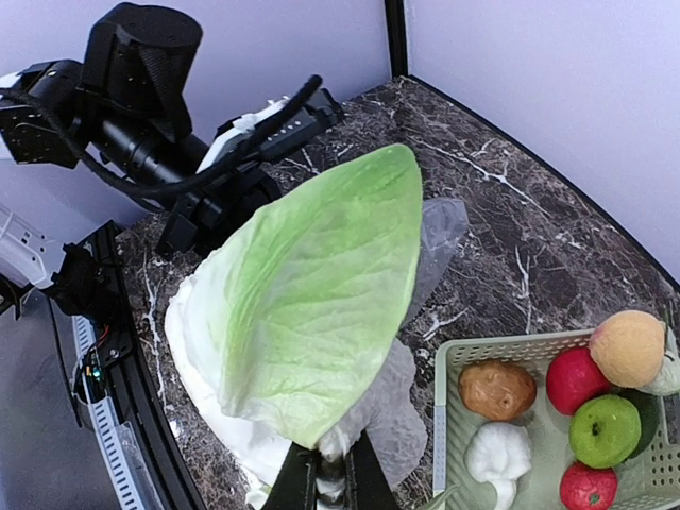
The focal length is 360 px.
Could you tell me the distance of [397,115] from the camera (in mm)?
661

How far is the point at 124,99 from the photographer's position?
19.3 centimetres

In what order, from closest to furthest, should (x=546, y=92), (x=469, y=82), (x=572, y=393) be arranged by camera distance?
(x=572, y=393), (x=546, y=92), (x=469, y=82)

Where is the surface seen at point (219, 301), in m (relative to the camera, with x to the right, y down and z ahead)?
(-0.025, 0.010, 0.080)

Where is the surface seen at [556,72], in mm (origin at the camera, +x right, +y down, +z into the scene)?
(350, -283, 439)

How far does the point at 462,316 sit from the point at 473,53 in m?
0.480

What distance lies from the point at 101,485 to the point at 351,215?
0.553 metres

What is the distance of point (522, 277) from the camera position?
44.4 cm

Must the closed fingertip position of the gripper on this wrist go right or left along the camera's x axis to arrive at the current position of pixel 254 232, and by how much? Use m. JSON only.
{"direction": "left", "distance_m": 0.017}

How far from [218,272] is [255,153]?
0.150 metres

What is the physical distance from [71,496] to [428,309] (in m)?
0.594

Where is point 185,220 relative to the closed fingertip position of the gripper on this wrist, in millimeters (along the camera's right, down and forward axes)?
(-89, -73, 117)

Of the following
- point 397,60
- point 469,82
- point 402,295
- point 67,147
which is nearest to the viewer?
point 402,295

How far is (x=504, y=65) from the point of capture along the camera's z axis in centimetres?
52.3

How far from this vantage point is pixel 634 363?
237mm

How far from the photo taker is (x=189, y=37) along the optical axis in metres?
0.187

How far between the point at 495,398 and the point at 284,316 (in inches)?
12.99

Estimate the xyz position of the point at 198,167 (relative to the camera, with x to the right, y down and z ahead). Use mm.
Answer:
(-91, -61, 235)

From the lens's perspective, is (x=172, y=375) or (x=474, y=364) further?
(x=172, y=375)

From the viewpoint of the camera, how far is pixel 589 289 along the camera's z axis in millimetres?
413

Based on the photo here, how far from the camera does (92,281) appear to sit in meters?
0.449

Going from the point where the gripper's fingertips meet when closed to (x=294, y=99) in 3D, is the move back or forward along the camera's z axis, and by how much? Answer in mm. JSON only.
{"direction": "forward", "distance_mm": 95}

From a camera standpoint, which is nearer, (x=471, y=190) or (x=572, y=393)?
(x=572, y=393)

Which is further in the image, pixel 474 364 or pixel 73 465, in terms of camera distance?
pixel 73 465

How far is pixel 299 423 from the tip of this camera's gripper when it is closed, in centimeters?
2.4

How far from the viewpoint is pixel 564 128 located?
0.484 metres

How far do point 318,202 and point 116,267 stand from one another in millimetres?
628
